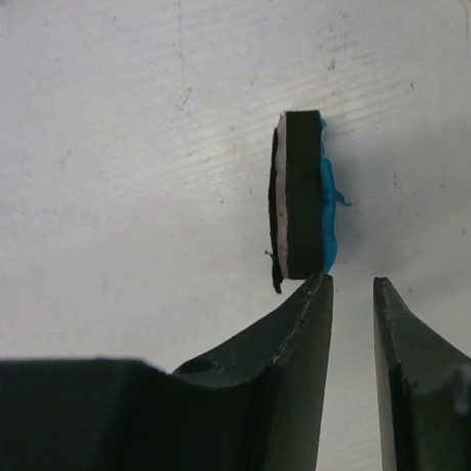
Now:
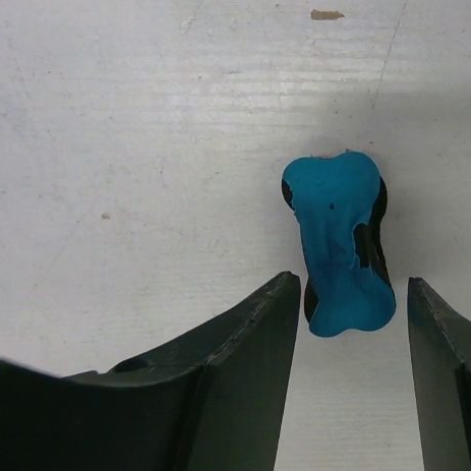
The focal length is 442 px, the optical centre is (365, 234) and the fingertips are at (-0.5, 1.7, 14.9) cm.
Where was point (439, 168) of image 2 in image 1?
[256, 95]
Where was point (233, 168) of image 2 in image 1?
[82, 143]
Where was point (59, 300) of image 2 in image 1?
out of view
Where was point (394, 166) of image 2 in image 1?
[216, 104]
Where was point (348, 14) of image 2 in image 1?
out of view
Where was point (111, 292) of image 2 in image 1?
[11, 282]
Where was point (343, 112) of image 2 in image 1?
[157, 69]
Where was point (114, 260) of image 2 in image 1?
[5, 252]
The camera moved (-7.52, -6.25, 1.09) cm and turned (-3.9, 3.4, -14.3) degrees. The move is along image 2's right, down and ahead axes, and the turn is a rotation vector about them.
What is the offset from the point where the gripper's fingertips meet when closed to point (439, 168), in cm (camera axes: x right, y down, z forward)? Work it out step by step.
Same point in image 1: (256, 95)
Lens distortion: small
Corrected for the turn = (256, 95) rotated by (3.9, -3.4, 14.3) degrees = (268, 32)
Shift in x = 268 − 439 = -171 px
Pixels from centre = 268 − 365 = -97 px
Depth = (focal length × move right − pixels from centre × move ahead) ÷ shift = (442 × (-7.52) − (-97) × 1.09) ÷ (-171) = (-3323.84 − (-105.73)) ÷ (-171) = -3218.11 ÷ (-171) = 18.8 cm
Right of the camera = (x − centre x) × depth ÷ focal length = (439 − 365) × 18.8 ÷ 442 = 3.1 cm
Down from the camera = (y − centre y) × depth ÷ focal length = (168 − 234) × 18.8 ÷ 442 = -2.8 cm
Offset = (right, down, depth) − fingertips = (3.1, -2.8, 18.8) − (-0.5, 1.7, 14.9) = (3.6, -4.5, 3.9) cm
Between the fingers? no
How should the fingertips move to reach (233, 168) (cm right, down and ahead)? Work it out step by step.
Same point in image 1: (82, 143)
Lens distortion: small
Corrected for the turn = (82, 143) rotated by (3.9, -3.4, 14.3) degrees = (74, 32)
Shift in x = 74 − 233 = -159 px
Pixels from centre = 74 − 365 = -291 px
Depth = (focal length × move right − pixels from centre × move ahead) ÷ shift = (442 × (-7.52) − (-291) × 1.09) ÷ (-159) = (-3323.84 − (-317.19)) ÷ (-159) = -3006.65 ÷ (-159) = 18.9 cm
Right of the camera = (x − centre x) × depth ÷ focal length = (233 − 365) × 18.9 ÷ 442 = -5.6 cm
Down from the camera = (y − centre y) × depth ÷ focal length = (168 − 234) × 18.9 ÷ 442 = -2.8 cm
Offset = (right, down, depth) − fingertips = (-5.6, -2.8, 18.9) − (-0.5, 1.7, 14.9) = (-5.1, -4.5, 4.0) cm
Between the fingers? no
